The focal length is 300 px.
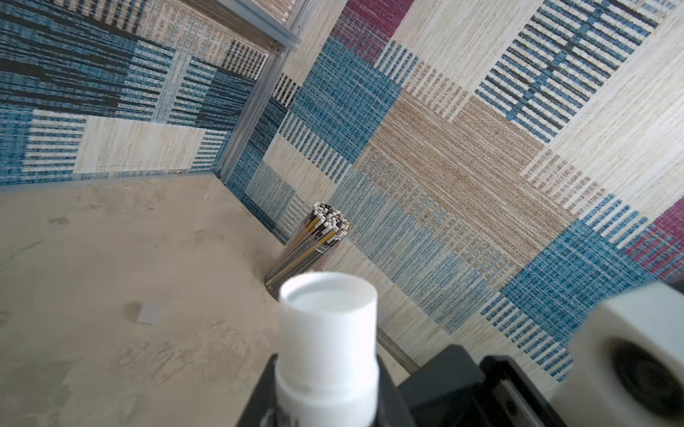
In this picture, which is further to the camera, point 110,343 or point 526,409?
point 110,343

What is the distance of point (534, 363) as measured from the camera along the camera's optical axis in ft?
2.079

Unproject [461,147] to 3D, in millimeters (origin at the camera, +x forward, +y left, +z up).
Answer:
(610, -240, 127)

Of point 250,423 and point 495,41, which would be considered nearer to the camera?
point 250,423

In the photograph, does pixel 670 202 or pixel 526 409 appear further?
pixel 670 202

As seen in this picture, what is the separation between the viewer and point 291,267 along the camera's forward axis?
55.5cm

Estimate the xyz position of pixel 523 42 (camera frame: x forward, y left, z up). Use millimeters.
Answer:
(545, -328, 291)

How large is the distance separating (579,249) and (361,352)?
2.186 ft

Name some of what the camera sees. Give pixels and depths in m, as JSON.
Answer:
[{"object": "white tube", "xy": [328, 359], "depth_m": 0.063}]

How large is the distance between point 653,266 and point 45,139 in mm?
1019

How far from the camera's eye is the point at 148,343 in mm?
372

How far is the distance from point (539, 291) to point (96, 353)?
0.723 m

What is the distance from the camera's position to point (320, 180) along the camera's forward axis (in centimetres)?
73.8

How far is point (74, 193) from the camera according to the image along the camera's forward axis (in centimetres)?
46.1

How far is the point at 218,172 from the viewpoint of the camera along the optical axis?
0.814 metres

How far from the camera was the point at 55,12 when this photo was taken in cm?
35.2

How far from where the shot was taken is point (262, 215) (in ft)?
2.670

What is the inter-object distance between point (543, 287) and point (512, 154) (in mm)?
251
